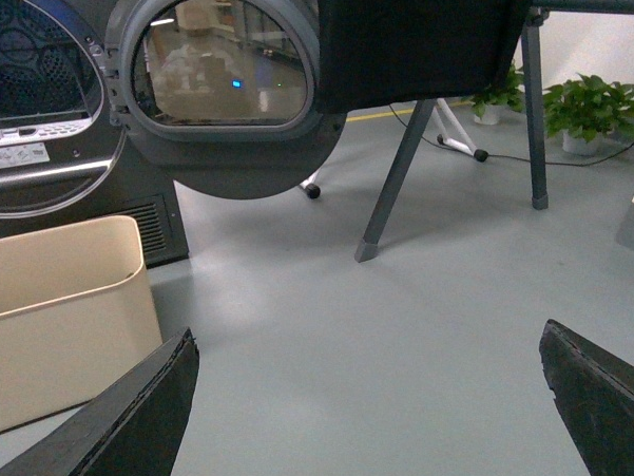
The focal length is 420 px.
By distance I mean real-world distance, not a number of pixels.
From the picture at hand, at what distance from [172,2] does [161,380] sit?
856mm

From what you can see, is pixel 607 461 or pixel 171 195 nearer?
pixel 607 461

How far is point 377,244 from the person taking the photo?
117.3cm

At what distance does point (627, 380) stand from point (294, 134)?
0.855m

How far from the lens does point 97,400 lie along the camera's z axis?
73 mm

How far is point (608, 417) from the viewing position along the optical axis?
0.077 metres

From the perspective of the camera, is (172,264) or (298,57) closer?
(298,57)

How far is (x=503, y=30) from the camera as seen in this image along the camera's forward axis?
95.8 centimetres

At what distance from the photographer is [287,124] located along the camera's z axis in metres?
0.880

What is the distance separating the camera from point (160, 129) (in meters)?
0.866

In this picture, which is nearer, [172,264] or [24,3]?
[24,3]

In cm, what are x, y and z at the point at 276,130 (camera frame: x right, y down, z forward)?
(-8.4, -22.6, 88.4)

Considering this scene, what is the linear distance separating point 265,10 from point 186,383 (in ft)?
2.694

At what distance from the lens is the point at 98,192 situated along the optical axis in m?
0.947

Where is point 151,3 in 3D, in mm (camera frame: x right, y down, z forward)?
(-301, -426, 765)

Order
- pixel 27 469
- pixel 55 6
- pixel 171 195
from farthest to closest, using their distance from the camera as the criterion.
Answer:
pixel 171 195, pixel 55 6, pixel 27 469

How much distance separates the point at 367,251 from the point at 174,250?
0.504m

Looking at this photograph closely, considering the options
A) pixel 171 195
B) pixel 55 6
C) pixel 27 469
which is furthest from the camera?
pixel 171 195

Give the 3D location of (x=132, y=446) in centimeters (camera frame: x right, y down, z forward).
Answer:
(-3.2, 3.6, 7.3)

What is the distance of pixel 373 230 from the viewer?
1144mm

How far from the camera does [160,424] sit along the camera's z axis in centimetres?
8.2

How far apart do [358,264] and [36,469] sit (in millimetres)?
1075
